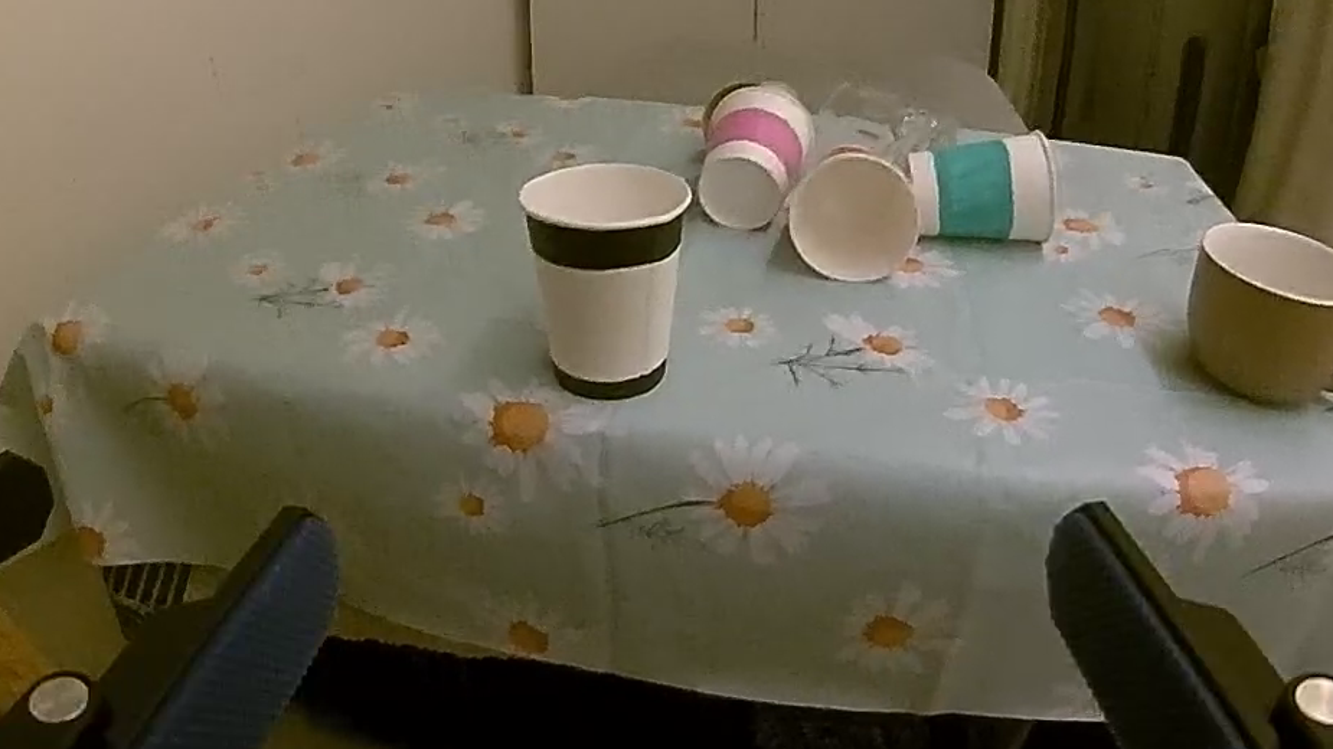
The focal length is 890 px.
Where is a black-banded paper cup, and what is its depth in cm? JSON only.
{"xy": [605, 280], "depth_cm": 36.6}
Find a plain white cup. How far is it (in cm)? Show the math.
Position in the image: (853, 215)
Opposite edges: (851, 149), (851, 281)
Apparent span = 281 - 149 = 132 px
Actual span ~ 7.7 cm
Depth = focal length * actual span / apparent span = 890 * 7.7 / 132 = 51.9 cm
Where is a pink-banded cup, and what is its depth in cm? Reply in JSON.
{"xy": [757, 154], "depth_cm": 55.0}
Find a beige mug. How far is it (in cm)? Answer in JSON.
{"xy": [1283, 313], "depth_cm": 35.3}
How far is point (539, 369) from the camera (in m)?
0.422
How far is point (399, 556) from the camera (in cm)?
42.6
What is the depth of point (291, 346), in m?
0.436
